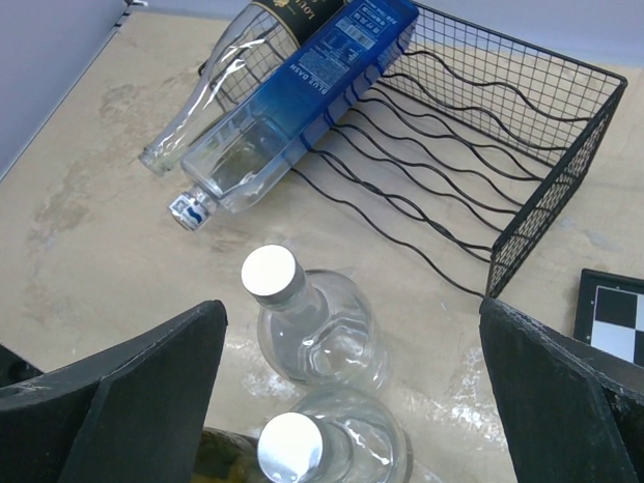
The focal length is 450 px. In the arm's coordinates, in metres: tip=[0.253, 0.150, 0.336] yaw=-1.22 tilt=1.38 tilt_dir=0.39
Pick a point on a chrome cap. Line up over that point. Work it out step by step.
Chrome cap: at (291, 439)
Spot straight below the gripper: (419, 462)
Error right in the image ≈ -0.044 m
Error up in the image ≈ -0.018 m (measured in the arm's xy plane; from this camera angle, the point appears above the landing spot)
Image right, in the arm's axes = (cos(yaw), sin(yaw)) = (cos(-1.22), sin(-1.22)) = (0.344, -0.939)
Image up, in the arm's axes = (-sin(yaw), cos(yaw)) = (0.939, 0.344)
Move = error right · image right + error up · image up = -0.044 · (0.344, -0.939) + (-0.018) · (0.939, 0.344) = (-0.032, 0.035) m
Target = tip + move = (0.253, 0.150) + (-0.032, 0.035) = (0.221, 0.185) m
Length of the move = √((-0.032)² + 0.035²) = 0.047 m
Lined up before moving (within 0.02 m)? 0.047 ≥ 0.02, so no
